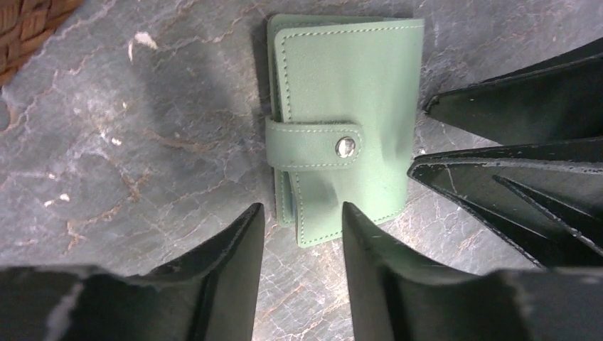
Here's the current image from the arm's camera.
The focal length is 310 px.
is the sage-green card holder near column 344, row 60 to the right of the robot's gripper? Yes
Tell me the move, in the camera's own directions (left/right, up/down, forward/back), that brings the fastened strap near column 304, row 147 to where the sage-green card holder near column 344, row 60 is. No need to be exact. 0.02 meters right, then 0.04 meters up, then 0.01 meters back
